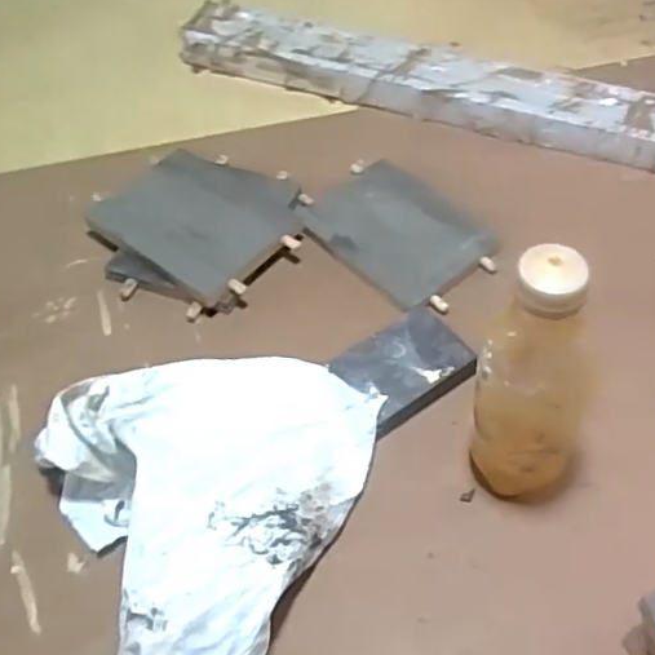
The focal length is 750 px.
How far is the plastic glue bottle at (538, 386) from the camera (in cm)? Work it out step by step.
Endpoints: (548, 243), (522, 497)
Physical span: about 16.2 cm
Span in pixels = sqrt((548 - 522)^2 + (497 - 243)^2) = 255 px
Depth = focal length * physical span / span in pixels = 750 * 16.2 / 255 = 47.6 cm
